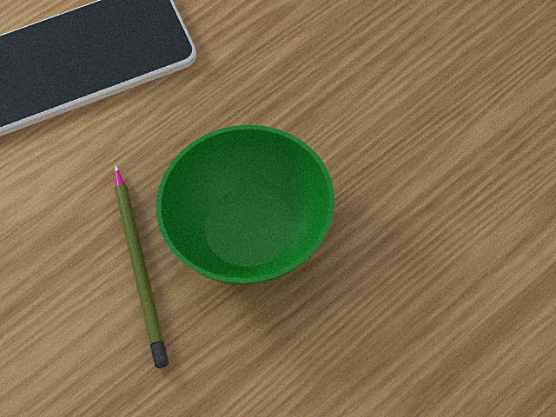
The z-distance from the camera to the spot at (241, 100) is 70 cm.
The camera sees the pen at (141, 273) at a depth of 64 cm.
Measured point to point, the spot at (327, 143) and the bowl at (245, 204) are 7 cm apart.
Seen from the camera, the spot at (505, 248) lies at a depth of 64 cm.
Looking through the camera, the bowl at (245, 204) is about 66 cm away.
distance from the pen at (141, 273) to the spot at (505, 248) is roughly 22 cm
